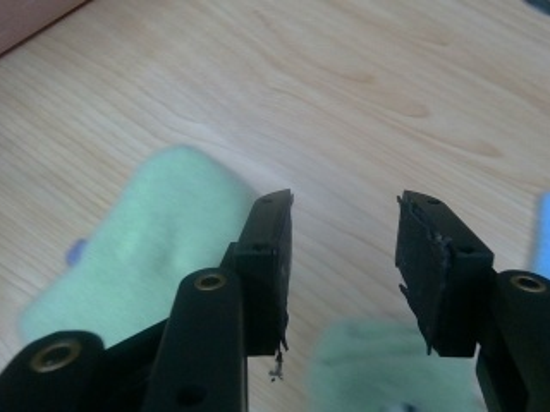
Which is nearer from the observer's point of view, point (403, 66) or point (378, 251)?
point (378, 251)

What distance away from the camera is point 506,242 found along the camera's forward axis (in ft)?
0.633

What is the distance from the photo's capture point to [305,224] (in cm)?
19.9

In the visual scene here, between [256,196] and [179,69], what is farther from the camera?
[179,69]

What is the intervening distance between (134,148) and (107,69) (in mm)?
63

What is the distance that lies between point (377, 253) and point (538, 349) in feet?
0.471

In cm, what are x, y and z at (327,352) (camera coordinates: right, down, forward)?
(2.2, 6.1, 15.3)

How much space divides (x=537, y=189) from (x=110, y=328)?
23.4 centimetres

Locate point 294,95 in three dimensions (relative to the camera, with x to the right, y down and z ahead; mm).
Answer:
(13, -69, 234)

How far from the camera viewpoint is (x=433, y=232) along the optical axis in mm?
77

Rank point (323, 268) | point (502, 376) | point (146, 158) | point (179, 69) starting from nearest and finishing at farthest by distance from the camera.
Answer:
1. point (502, 376)
2. point (323, 268)
3. point (146, 158)
4. point (179, 69)

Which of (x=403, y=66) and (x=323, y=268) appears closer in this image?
(x=323, y=268)

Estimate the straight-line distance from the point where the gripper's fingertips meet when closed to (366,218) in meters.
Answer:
0.094

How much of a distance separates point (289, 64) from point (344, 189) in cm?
9.6

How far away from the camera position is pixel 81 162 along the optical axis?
0.215 meters

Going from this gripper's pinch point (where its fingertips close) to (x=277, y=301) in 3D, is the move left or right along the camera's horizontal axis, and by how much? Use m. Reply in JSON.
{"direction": "left", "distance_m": 0.018}

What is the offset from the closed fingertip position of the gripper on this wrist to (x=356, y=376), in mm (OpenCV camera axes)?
(13, 61, 34)

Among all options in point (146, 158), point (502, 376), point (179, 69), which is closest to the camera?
point (502, 376)

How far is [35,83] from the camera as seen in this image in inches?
9.34

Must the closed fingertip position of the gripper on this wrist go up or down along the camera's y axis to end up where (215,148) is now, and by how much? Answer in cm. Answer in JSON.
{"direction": "up", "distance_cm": 3.9}

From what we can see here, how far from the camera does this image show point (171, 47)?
0.249 m

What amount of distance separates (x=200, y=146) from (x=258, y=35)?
0.095 m

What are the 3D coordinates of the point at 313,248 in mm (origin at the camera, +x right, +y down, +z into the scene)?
(20, 22, 194)

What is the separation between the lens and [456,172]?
0.692ft

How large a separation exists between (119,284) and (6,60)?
0.173 metres

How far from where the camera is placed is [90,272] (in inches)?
6.79

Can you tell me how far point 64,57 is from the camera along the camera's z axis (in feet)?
0.805
